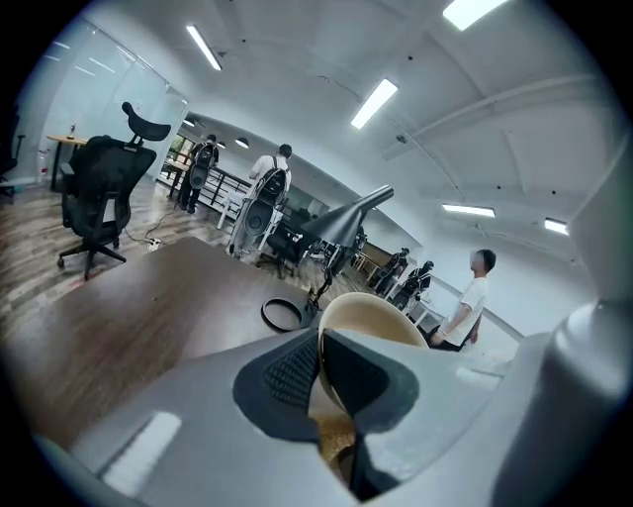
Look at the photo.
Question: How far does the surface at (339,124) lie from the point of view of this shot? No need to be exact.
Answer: Roughly 263 cm.

